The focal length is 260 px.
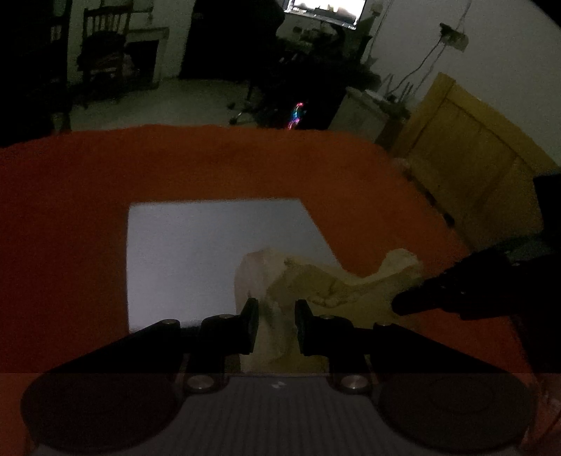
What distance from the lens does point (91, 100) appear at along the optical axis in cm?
175.9

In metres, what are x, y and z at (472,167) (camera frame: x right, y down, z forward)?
(0.754, -0.238, 0.745)

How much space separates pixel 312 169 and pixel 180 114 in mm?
1512

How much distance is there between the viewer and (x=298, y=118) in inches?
56.69

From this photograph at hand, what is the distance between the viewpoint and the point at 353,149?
37.13 inches

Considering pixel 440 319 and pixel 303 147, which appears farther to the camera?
pixel 303 147

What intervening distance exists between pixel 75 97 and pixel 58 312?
2.267m

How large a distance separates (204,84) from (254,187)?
2.391 m

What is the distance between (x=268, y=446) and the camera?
0.038 meters

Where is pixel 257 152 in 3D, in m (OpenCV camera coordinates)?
(-0.028, -0.228, 0.731)

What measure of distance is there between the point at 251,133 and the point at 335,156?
290 millimetres

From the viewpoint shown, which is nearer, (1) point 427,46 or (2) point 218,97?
(1) point 427,46

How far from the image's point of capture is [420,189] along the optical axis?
0.901 meters

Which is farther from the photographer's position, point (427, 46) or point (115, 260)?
point (427, 46)

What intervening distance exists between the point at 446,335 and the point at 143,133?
2.997 ft

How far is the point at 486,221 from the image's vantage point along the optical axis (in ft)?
2.322

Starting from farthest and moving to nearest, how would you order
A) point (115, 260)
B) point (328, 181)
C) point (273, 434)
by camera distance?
1. point (328, 181)
2. point (115, 260)
3. point (273, 434)

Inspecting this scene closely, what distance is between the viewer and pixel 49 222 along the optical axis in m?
0.391

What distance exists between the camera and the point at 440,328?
456mm

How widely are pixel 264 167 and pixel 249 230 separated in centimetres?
26.4

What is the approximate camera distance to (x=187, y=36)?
195.6 centimetres

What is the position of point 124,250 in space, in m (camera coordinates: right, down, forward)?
(-0.242, 0.031, 0.408)

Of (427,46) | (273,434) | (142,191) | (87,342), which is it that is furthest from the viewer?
(427,46)
